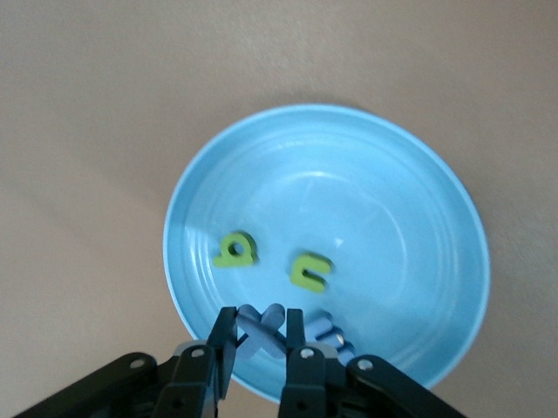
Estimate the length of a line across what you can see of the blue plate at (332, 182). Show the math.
Real span ≈ 19.1 cm
Edge pixels: (170, 202), (489, 268)
Span in the image = √((489 − 170)² + (268 − 202)²) = 326 px
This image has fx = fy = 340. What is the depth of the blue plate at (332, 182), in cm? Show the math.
Distance = focal length × real span / span in the image = 340 × 19.1 / 326 = 19.9 cm
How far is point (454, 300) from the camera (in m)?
0.197
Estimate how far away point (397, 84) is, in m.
0.195
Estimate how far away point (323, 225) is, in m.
0.220
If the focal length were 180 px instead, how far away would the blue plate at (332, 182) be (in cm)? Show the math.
Distance = focal length × real span / span in the image = 180 × 19.1 / 326 = 10.5 cm
